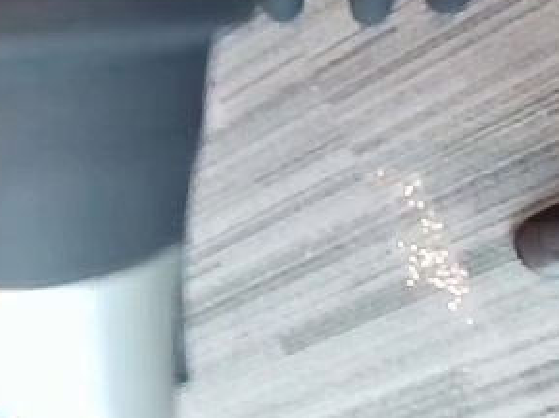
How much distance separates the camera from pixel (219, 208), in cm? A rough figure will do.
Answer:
About 68 centimeters
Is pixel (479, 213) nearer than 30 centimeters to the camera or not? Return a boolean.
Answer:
False
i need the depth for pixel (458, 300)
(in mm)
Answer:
About 601 millimeters
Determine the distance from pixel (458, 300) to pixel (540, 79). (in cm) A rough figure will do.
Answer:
About 24 centimeters
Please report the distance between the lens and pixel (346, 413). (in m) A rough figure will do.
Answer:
About 0.64 meters
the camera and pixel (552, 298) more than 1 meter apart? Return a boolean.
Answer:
False
